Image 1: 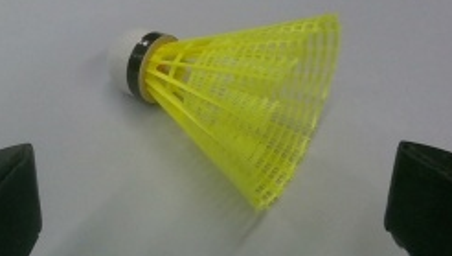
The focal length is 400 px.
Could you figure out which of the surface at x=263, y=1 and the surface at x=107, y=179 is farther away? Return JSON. {"result": "surface at x=263, y=1"}
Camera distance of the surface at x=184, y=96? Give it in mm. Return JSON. {"result_mm": 133}
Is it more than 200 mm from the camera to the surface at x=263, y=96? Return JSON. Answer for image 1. {"result": false}
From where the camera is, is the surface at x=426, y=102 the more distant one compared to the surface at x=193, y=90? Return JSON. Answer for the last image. {"result": true}
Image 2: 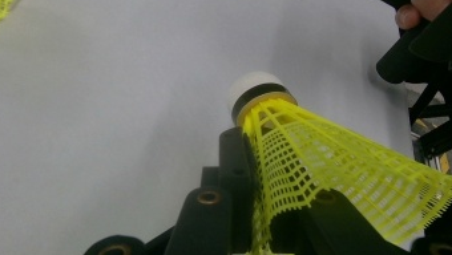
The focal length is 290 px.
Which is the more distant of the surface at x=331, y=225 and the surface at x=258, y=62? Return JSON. {"result": "surface at x=258, y=62"}
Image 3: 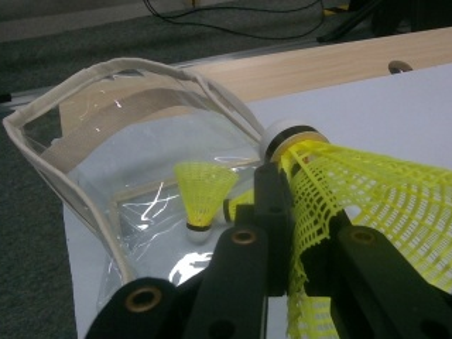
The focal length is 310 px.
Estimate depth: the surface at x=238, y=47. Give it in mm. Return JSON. {"result_mm": 1451}
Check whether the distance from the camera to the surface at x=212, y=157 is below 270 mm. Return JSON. {"result": false}
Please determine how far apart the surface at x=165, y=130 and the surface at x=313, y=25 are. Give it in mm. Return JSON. {"result_mm": 1460}
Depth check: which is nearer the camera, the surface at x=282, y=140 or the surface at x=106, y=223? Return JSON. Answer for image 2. {"result": "surface at x=282, y=140"}
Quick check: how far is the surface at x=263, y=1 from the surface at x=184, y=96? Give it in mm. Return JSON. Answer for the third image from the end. {"result_mm": 120}
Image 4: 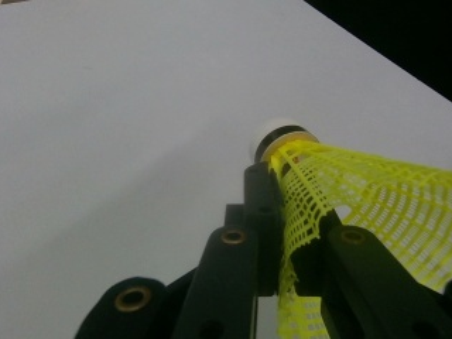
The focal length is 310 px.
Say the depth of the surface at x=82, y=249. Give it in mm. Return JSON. {"result_mm": 144}
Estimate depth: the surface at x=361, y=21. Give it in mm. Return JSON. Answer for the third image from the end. {"result_mm": 283}
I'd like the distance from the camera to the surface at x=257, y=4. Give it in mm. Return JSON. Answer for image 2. {"result_mm": 243}
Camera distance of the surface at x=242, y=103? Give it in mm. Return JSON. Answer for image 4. {"result_mm": 228}
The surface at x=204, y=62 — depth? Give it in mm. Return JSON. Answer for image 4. {"result_mm": 244}
